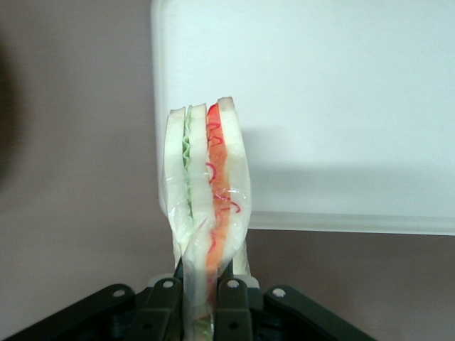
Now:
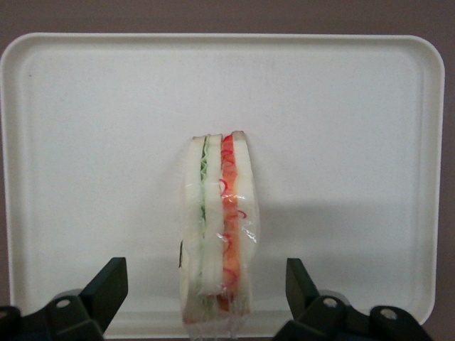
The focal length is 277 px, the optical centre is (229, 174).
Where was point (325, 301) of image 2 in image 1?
on the gripper
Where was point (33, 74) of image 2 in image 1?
[178, 16]
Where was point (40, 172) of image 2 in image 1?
[182, 100]
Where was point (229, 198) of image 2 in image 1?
moved
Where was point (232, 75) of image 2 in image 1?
[346, 17]
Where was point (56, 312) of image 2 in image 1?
on the gripper
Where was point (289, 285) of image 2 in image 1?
on the gripper
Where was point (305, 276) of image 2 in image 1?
on the gripper
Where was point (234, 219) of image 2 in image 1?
moved
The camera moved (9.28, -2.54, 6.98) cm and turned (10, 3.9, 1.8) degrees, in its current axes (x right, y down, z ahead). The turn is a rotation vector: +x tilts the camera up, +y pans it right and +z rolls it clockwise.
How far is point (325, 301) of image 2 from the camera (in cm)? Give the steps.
Match in image 1: it moves with the camera, so can't triangulate
Estimated depth ~ 10.5 cm
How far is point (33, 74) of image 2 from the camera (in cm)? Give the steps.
Match in image 1: (178, 16)
Lens distortion: small
Corrected for the turn = (178, 16) rotated by (-10, -3.9, -1.8) degrees = (159, 75)
Parallax in x = 159 - 33 = 126 px
Pixels from centre = 159 - 229 = -70 px
Depth = (focal length * move right - pixels from centre * move ahead) / parallax = (277 * 9.28 - (-70) * 6.98) / 126 = (2570.56 - (-488.6)) / 126 = 3059.16 / 126 = 24.3 cm
